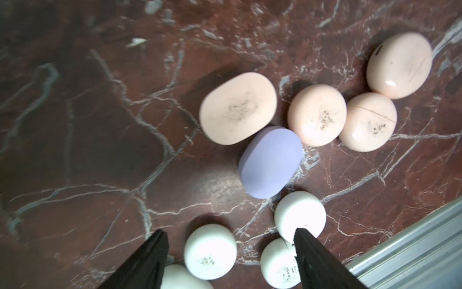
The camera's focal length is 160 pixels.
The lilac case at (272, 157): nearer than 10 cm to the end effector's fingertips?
yes
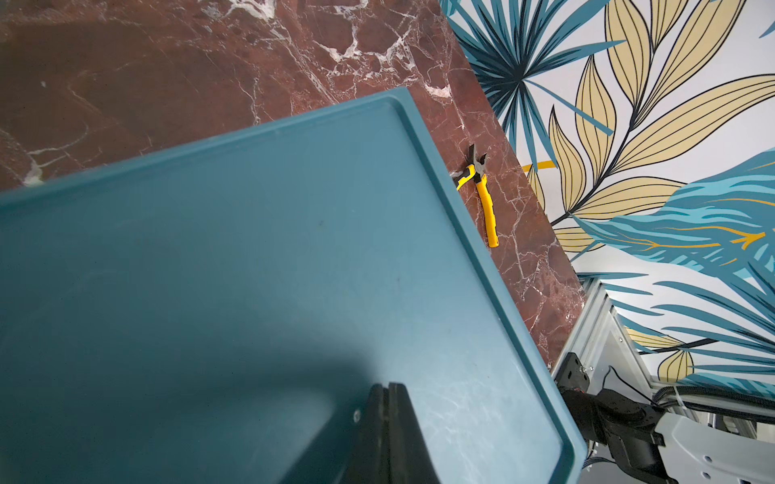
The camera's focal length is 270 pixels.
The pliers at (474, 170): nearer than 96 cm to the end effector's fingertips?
yes
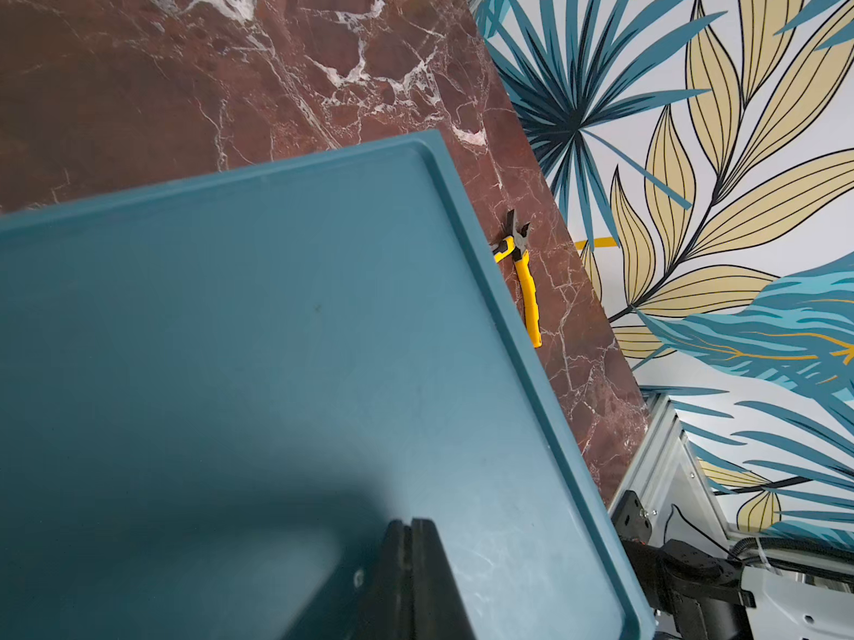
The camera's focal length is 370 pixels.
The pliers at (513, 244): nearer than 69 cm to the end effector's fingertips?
yes
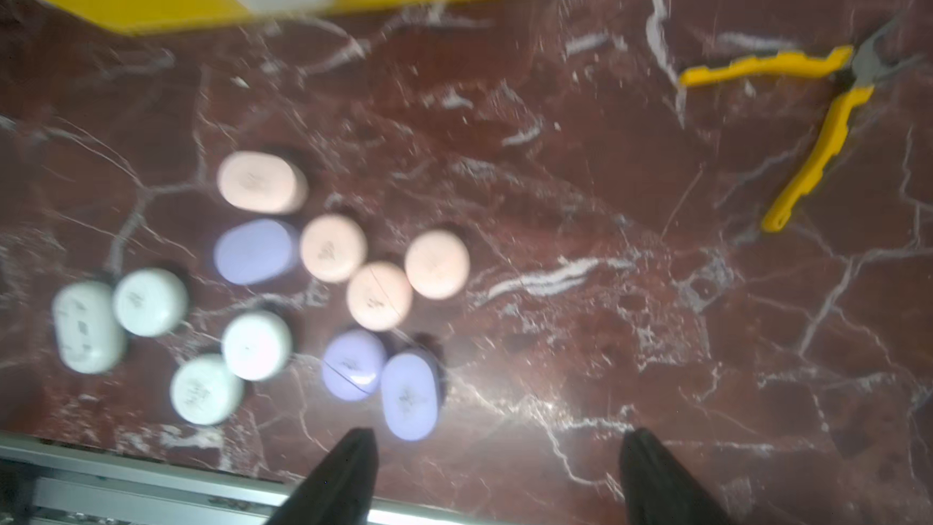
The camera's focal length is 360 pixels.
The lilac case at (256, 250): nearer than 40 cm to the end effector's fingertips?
yes
